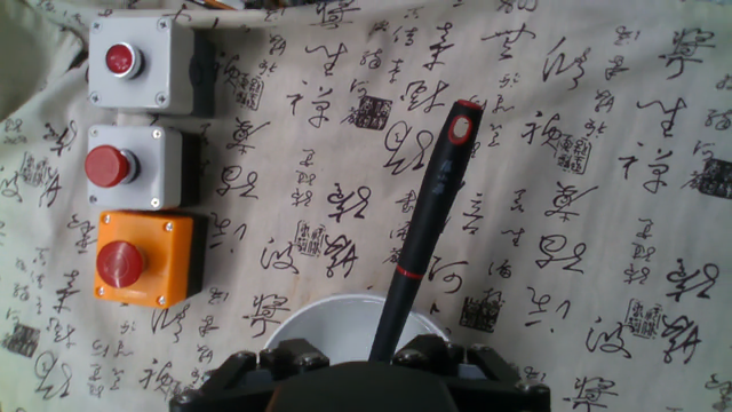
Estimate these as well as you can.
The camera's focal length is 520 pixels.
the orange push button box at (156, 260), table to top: 8.0cm
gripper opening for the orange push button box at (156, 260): 9.4cm
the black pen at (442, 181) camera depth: 34.9cm
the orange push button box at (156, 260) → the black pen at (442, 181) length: 26.5cm
